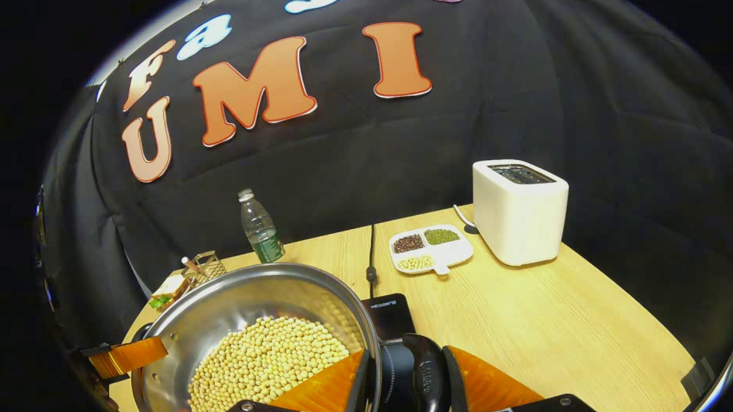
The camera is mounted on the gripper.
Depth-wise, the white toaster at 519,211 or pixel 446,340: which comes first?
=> That would be pixel 446,340.
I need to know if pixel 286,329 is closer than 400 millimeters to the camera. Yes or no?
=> yes
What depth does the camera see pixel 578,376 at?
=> About 139 millimeters from the camera.
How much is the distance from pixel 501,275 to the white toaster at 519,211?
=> The distance is about 133 millimeters.
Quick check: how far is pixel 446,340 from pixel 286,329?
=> That's roughly 203 millimeters.
